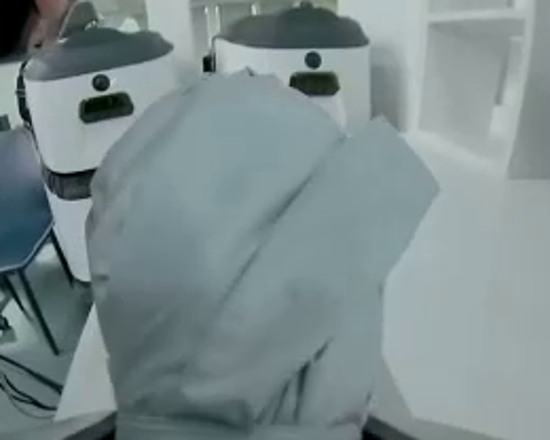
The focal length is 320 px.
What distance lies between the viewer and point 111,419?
3.05 inches

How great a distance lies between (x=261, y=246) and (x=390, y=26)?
52.24 inches

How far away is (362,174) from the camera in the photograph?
0.287 ft

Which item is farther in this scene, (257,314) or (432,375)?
(432,375)

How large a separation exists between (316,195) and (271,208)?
0.012m

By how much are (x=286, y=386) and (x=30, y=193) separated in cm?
144.4

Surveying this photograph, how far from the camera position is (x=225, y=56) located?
1013 mm

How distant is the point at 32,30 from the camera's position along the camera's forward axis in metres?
0.101

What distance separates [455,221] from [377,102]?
1069 millimetres

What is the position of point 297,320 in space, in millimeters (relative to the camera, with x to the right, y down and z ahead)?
(6, 24, 74)

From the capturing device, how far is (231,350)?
70 mm

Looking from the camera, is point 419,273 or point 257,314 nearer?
point 257,314

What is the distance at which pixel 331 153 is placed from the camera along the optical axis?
0.089 m

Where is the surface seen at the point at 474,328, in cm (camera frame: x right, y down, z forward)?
(14.8, 7.7, 20.8)

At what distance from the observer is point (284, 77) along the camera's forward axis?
3.132 ft

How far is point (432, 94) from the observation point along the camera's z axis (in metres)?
0.653

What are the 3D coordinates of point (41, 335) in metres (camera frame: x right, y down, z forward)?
(-1.024, 0.498, 1.134)

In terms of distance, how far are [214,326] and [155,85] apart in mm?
1037

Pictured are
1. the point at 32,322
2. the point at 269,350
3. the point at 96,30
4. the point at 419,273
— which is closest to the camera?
the point at 269,350

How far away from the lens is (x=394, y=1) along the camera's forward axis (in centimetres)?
103.0

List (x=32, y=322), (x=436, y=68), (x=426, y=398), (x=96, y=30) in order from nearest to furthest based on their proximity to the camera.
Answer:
(x=426, y=398) → (x=436, y=68) → (x=96, y=30) → (x=32, y=322)

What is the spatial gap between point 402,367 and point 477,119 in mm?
741

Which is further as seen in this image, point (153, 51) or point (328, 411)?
point (153, 51)
